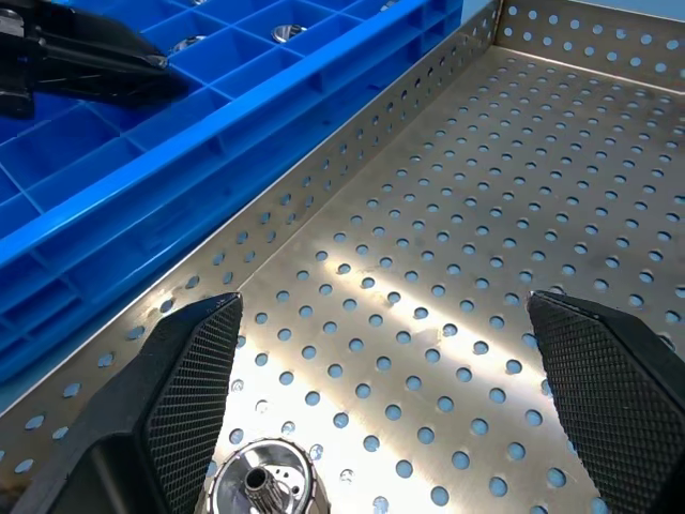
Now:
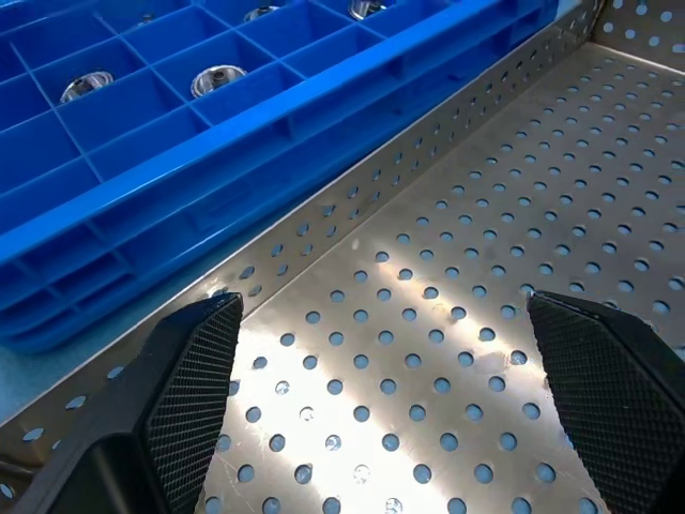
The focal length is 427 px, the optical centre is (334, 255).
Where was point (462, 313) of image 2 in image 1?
[398, 297]
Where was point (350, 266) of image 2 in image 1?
[292, 267]
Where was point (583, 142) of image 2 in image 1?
[495, 134]
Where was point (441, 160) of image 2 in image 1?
[369, 162]
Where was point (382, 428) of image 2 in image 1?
[332, 409]
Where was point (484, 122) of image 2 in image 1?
[406, 125]
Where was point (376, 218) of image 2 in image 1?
[313, 222]
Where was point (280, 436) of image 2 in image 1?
[239, 430]
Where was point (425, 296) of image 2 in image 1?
[363, 286]
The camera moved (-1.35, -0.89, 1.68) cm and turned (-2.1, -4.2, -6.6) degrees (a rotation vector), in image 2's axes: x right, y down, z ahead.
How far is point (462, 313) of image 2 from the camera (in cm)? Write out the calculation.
In image 1: (398, 297)
Lens distortion: small
Without the rotation = (398, 297) rotated by (2.1, 4.2, 6.6) degrees = (426, 291)
Disparity in x = 426 − 462 = -36 px
Pixels from centre = 426 − 334 = 92 px
Depth = (focal length × move right − pixels from centre × move ahead) ÷ disparity = (427 × (-1.35) − 92 × 1.68) ÷ (-36) = (-576.45 − 154.56) ÷ (-36) = -731.01 ÷ (-36) = 20.3 cm
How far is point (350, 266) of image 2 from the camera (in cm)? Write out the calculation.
In image 1: (292, 267)
Lens distortion: small
Without the rotation = (292, 267) rotated by (2.1, 4.2, 6.6) degrees = (323, 248)
Disparity in x = 323 − 350 = -27 px
Pixels from centre = 323 − 334 = -11 px
Depth = (focal length × move right − pixels from centre × move ahead) ÷ disparity = (427 × (-1.35) − (-11) × 1.68) ÷ (-27) = (-576.45 − (-18.48)) ÷ (-27) = -557.97 ÷ (-27) = 20.7 cm
